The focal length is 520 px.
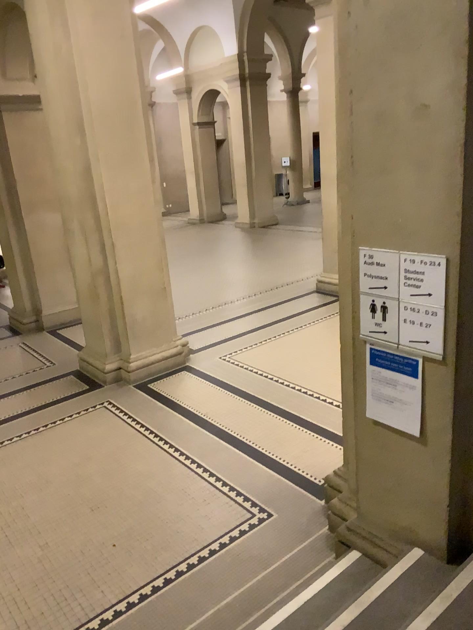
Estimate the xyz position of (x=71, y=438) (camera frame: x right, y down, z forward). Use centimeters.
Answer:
(-144, 114, 457)

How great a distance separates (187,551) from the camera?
3164mm

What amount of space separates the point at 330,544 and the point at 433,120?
7.86 feet

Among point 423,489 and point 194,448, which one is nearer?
point 423,489

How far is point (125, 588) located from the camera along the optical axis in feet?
9.55

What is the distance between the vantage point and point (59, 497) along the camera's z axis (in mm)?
3783

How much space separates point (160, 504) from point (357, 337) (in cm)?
194

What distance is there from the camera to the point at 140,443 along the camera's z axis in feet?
14.5

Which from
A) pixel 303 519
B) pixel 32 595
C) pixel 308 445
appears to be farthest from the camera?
pixel 308 445

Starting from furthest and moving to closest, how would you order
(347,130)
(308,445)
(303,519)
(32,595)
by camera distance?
(308,445) > (303,519) > (32,595) > (347,130)

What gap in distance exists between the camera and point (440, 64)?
193cm

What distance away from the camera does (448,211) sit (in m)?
2.06

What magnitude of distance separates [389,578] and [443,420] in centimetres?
81

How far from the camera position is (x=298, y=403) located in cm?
490

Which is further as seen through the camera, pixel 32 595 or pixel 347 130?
pixel 32 595

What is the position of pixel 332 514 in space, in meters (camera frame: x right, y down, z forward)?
(0.57, 1.22, 3.08)

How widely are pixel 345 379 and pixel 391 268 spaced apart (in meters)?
0.69

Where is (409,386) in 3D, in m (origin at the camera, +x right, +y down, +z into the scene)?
(0.80, 0.36, 2.41)

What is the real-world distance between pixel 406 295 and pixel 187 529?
211 centimetres

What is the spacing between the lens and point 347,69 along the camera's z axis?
2.29m

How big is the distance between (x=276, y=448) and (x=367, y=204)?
245 cm

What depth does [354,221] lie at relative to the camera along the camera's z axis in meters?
2.42
